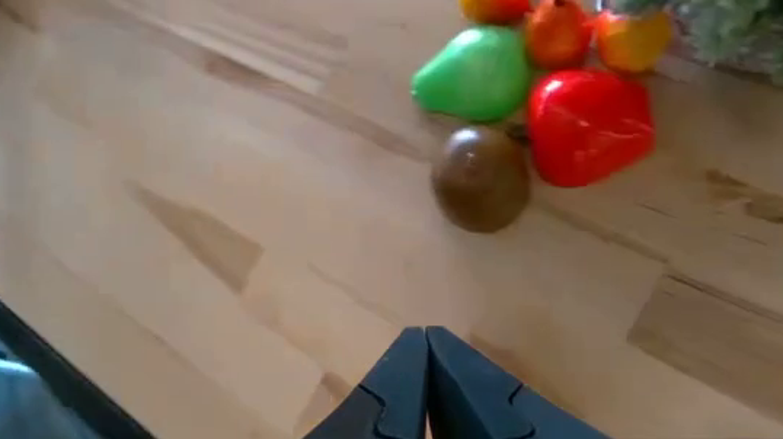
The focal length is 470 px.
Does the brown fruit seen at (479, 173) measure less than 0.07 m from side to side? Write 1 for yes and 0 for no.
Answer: 1
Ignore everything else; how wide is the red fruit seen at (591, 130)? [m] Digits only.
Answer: 0.052
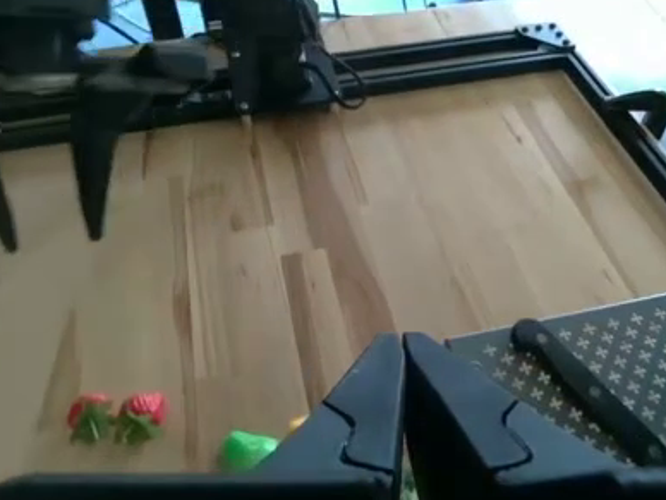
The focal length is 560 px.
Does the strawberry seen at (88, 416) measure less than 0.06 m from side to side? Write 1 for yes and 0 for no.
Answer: 1
